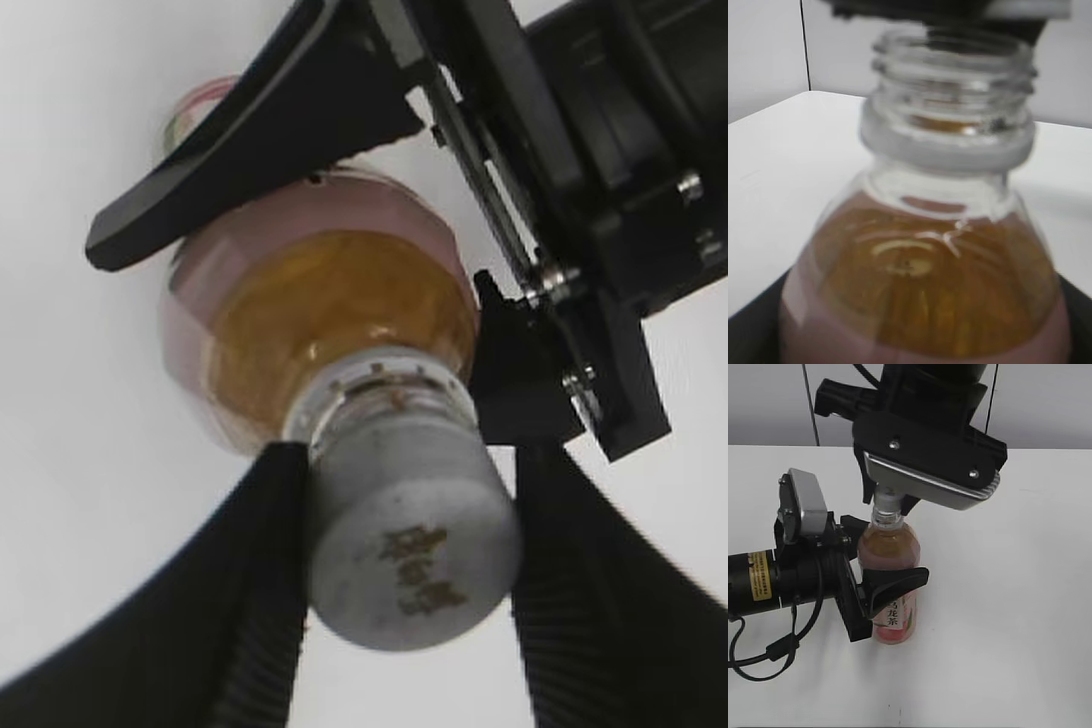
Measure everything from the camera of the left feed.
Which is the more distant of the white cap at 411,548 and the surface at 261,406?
The surface at 261,406, by depth.
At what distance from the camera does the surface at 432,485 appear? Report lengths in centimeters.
Maybe 10.6 cm.
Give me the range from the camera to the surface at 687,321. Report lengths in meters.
The surface at 687,321 sits about 0.395 m away.
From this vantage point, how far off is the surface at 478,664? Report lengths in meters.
Depth: 0.457 m.
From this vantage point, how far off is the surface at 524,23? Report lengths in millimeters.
Estimated at 311 mm.
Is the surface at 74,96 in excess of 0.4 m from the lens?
no
